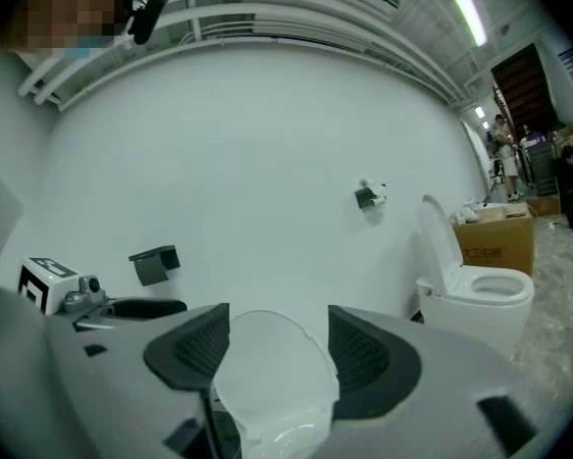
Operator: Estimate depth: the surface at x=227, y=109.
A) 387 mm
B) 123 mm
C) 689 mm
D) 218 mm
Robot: C)
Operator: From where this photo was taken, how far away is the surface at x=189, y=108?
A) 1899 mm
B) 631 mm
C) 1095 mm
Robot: B)
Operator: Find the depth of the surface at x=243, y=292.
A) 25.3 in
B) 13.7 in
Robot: A)
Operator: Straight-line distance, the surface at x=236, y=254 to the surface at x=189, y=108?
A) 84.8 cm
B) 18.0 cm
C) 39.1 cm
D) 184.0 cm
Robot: A)
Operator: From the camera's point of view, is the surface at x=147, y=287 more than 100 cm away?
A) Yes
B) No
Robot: B)
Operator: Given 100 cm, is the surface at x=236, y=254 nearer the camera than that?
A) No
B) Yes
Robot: B)
